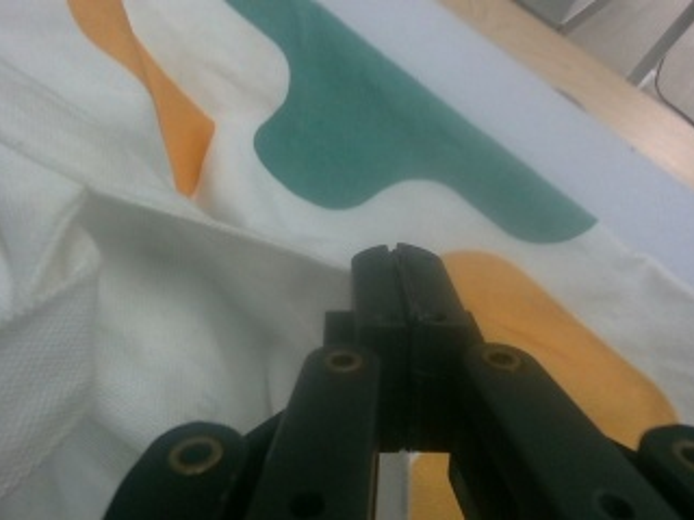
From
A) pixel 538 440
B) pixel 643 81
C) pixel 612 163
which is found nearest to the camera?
pixel 538 440

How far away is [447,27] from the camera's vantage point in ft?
0.993

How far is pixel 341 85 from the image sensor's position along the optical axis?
0.663 ft

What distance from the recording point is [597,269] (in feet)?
0.544

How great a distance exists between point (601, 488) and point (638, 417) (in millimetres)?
124

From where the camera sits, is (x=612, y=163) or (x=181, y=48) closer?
(x=181, y=48)

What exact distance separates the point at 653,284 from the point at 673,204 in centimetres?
13.0

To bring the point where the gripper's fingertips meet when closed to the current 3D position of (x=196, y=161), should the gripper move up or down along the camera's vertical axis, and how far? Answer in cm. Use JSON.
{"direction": "up", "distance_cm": 4.4}

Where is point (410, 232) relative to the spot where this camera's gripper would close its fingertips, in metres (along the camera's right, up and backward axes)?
(0.015, 0.017, -0.069)

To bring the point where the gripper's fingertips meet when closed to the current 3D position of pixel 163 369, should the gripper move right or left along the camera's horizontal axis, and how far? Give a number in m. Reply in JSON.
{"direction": "left", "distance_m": 0.054}

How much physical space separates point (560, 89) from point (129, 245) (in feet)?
1.008

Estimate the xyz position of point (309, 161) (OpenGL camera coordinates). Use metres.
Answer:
(-0.015, 0.040, -0.192)

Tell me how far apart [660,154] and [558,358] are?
231 millimetres

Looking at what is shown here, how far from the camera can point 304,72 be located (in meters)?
0.207

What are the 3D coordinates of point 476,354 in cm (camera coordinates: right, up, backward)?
(2.0, -1.5, -7.4)

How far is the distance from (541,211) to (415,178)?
0.162ft

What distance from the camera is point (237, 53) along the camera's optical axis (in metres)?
0.210

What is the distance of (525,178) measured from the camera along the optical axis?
17.5 centimetres

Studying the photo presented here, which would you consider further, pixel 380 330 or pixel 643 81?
pixel 643 81

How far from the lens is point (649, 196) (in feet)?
0.847

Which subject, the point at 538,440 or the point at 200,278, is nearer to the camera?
the point at 538,440

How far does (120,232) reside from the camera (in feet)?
0.452

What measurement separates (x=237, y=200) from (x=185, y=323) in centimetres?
5.6

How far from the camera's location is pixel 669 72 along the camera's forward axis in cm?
156.1

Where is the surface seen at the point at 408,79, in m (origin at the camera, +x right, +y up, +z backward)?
(0.026, 0.075, -0.194)

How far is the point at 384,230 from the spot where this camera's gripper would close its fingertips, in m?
0.071

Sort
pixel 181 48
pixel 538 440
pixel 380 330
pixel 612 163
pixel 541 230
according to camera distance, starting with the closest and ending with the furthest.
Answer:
pixel 538 440, pixel 380 330, pixel 541 230, pixel 181 48, pixel 612 163
